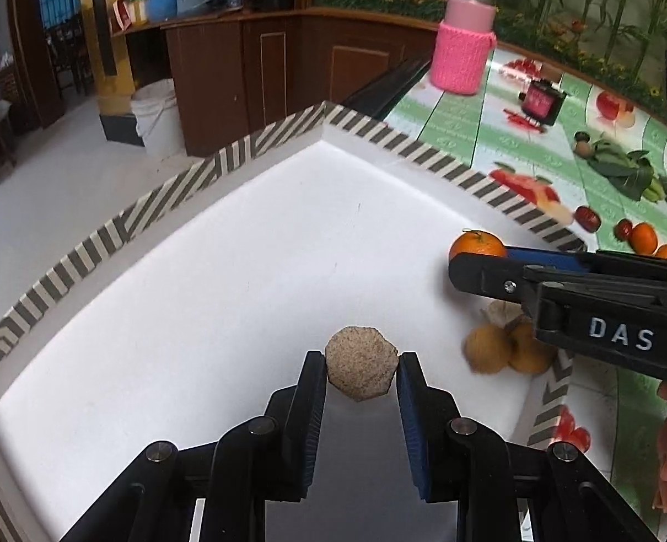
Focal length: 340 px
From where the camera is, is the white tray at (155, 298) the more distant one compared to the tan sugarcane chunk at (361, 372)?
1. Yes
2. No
1
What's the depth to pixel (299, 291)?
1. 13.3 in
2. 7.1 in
2
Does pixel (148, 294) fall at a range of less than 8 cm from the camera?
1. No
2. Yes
1
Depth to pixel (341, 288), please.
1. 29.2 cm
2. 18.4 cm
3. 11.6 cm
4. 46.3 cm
2
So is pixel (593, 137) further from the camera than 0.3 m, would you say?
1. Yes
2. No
1
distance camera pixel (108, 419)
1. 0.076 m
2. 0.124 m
2
